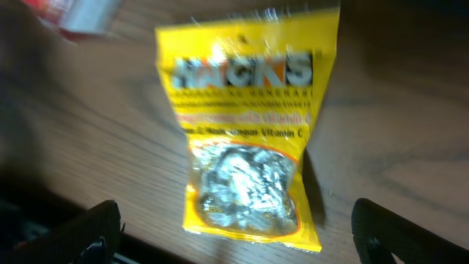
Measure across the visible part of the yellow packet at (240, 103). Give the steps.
Real span ≈ 15.0 cm
Endpoints: (231, 237), (247, 20)
Span in the image = sqrt((247 - 231)^2 + (237 - 20)^2) = 218 px
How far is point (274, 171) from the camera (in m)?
0.145
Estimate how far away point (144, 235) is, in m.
0.248
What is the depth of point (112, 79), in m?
0.201
